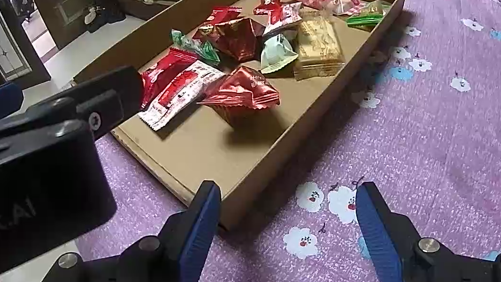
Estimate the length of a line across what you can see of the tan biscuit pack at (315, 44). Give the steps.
True span ~ 3.8 cm
Endpoints: (296, 43), (341, 47)
Apparent span = sqrt((341 - 296)**2 + (47 - 43)**2) = 45 px
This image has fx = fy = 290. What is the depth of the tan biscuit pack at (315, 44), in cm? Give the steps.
Depth = focal length * true span / apparent span = 290 * 3.8 / 45 = 24.5 cm
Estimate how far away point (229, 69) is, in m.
0.250
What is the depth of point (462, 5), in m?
0.311
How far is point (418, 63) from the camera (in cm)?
24.0
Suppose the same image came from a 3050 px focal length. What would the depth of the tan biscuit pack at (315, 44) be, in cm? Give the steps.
Depth = focal length * true span / apparent span = 3050 * 3.8 / 45 = 257.6 cm
